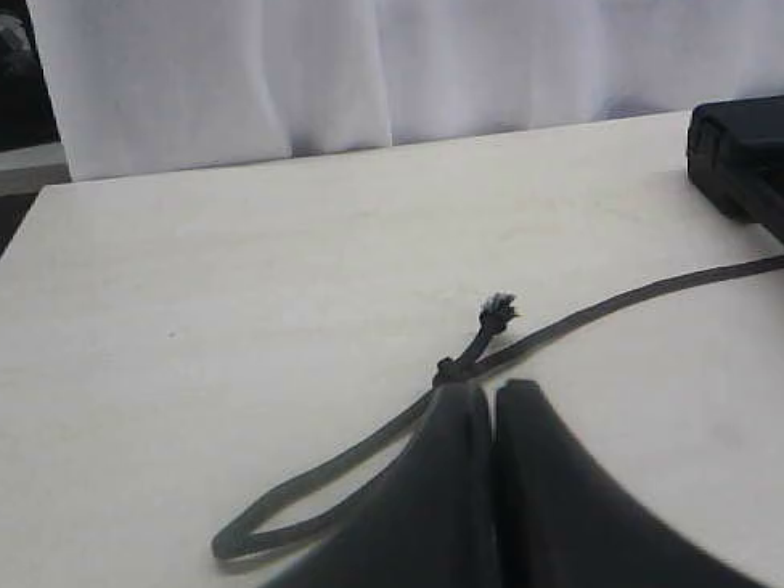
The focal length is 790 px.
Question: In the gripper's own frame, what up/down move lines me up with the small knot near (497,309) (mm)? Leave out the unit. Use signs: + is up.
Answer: -106

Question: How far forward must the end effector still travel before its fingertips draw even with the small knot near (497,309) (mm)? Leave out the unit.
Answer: 303

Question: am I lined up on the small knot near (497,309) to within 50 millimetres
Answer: nope

